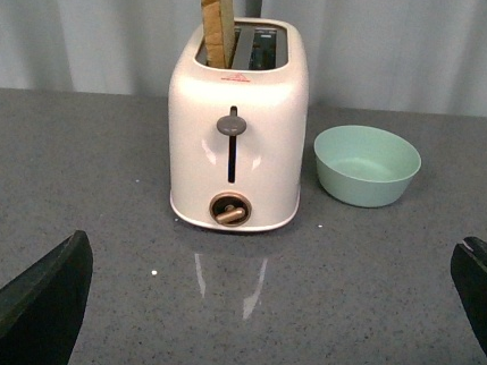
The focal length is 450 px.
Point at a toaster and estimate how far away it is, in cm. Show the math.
Location: (236, 119)
Opposite edges: (169, 125), (304, 125)
Size in pixels = 304 - 169 = 135 px
Real size: about 11.9 cm
Distance = focal length * real size / size in pixels = 450 * 11.9 / 135 = 39.7 cm
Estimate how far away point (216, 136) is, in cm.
38.5
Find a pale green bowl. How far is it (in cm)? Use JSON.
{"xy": [368, 164], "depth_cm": 56.4}
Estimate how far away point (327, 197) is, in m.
0.515
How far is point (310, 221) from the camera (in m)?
0.479
